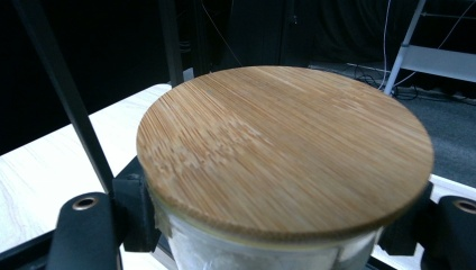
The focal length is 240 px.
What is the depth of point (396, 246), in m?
0.080
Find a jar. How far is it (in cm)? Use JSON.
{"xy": [283, 152], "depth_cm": 7.0}
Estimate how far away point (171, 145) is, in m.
0.073
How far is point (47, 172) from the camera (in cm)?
33.3
